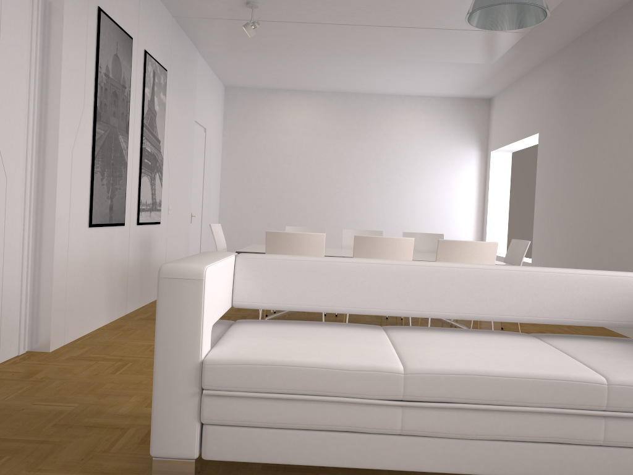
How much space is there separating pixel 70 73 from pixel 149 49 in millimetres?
1872

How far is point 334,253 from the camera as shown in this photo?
503cm

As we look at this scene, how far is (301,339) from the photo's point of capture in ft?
7.72

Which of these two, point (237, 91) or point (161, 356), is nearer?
point (161, 356)

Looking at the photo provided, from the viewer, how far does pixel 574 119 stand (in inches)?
274

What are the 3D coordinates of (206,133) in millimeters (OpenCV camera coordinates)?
(-1870, -1569, 9342)

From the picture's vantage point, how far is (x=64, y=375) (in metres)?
3.38

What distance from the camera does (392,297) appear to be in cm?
265

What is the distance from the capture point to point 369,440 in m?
2.04

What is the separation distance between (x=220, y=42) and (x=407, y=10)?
2.70 m

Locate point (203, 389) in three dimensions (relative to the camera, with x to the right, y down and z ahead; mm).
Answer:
(-430, 622, 2080)

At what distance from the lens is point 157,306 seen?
6.73ft

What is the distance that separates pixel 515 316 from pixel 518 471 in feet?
2.59

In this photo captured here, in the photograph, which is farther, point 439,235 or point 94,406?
point 439,235

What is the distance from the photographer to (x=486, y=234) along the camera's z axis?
1047 cm

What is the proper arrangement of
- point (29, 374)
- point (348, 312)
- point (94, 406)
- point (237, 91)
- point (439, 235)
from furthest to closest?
1. point (237, 91)
2. point (439, 235)
3. point (29, 374)
4. point (94, 406)
5. point (348, 312)

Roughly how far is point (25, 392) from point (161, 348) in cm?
152

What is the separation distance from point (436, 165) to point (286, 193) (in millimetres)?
2973

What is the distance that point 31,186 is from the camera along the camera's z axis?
379 cm

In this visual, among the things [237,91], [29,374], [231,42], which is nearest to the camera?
[29,374]

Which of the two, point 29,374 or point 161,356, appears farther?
point 29,374

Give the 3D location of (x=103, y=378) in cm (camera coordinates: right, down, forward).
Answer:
(-131, 94, 337)

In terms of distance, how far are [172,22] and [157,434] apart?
5539 millimetres
